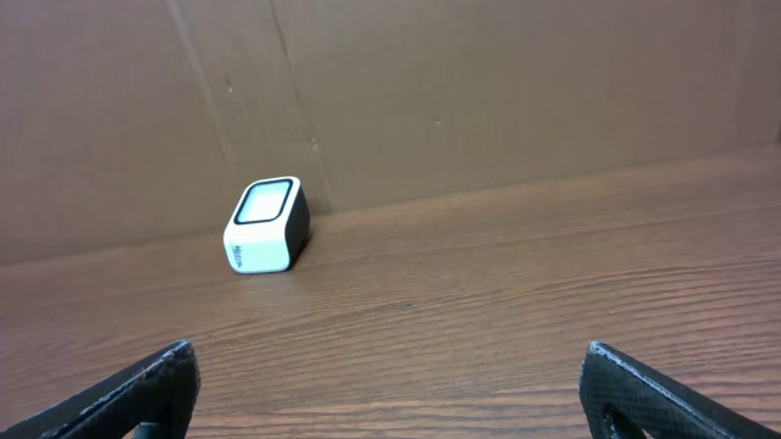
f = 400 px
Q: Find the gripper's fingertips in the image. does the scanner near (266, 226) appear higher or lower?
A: The scanner near (266, 226) is higher in the image.
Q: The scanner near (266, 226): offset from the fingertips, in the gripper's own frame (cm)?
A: You'd move 15.6 cm left, 14.8 cm down and 38.1 cm forward.
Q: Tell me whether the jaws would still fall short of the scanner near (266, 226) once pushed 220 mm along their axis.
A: yes
